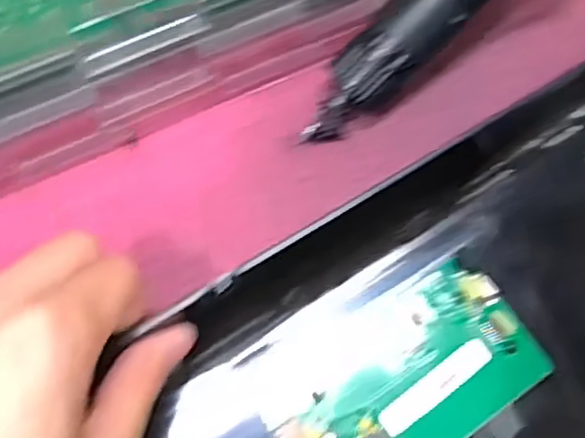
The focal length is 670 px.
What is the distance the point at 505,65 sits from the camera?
331 millimetres

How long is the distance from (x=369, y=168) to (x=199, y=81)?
0.295 ft

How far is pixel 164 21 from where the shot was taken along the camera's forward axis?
0.906 ft

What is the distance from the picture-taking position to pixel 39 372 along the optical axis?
0.18 metres

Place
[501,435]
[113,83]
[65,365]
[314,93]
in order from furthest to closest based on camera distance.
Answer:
[314,93] > [113,83] > [501,435] > [65,365]

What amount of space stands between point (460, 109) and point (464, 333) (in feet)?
0.37

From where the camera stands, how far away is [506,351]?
26.9 cm

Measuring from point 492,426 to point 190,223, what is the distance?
0.15 metres

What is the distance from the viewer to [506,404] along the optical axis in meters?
0.26

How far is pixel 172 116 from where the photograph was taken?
1.022 ft

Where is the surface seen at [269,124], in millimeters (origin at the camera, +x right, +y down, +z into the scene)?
(-11, -46, 319)

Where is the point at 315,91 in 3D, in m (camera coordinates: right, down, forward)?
(0.012, -0.063, 0.321)

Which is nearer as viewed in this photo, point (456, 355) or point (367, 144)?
point (456, 355)

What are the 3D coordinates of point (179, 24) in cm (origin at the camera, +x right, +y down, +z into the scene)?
(-4.7, -8.2, 27.8)

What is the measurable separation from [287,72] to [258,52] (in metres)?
0.02

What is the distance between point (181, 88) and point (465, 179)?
0.14m

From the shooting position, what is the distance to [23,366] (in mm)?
184

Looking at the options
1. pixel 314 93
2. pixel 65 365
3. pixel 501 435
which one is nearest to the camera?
pixel 65 365

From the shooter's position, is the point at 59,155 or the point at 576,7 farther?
the point at 576,7

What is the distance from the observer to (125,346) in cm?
23.0

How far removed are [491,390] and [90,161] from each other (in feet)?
0.65

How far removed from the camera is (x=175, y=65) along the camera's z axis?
0.30 m

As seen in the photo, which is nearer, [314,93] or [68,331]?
[68,331]
